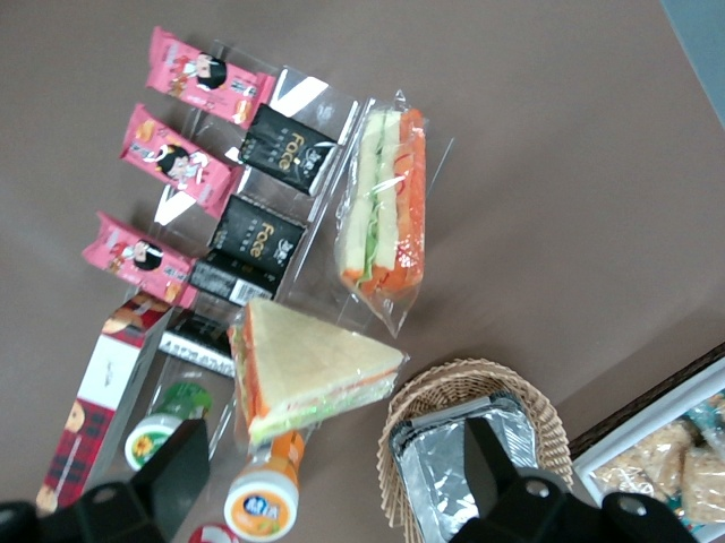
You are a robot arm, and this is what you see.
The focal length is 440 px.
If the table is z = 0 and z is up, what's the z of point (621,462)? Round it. 4 cm.
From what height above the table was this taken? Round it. 51 cm.
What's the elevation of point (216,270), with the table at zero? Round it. 14 cm.
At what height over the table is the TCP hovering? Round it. 37 cm.
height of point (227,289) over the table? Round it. 15 cm.
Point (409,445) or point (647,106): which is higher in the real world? Point (409,445).
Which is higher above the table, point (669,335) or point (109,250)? Point (109,250).
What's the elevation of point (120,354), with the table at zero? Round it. 11 cm.
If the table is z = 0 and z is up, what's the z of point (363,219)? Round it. 23 cm.
